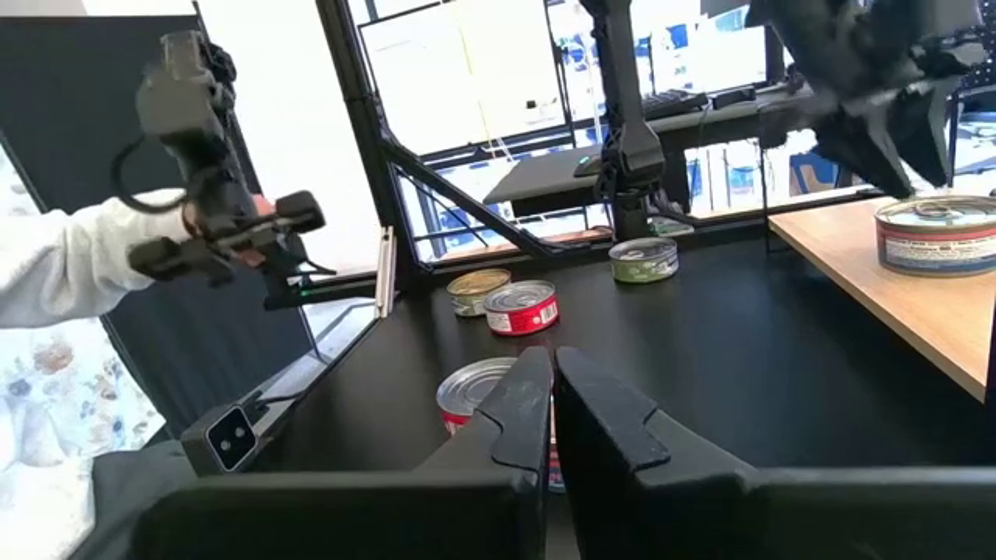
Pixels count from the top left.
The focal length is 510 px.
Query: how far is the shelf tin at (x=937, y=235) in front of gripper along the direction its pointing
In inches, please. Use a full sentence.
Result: Measured along the approach axis, the fingertips are short of the shelf tin at (x=937, y=235) by 10.9 in.
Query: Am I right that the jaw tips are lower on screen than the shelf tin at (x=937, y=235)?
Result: Yes.
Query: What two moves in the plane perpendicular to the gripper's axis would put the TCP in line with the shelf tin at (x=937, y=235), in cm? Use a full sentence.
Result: To center the shelf tin at (x=937, y=235) on the tool axis, the gripper moves 31.5 cm to the right and 4.5 cm down.
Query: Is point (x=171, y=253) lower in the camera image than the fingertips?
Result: No.
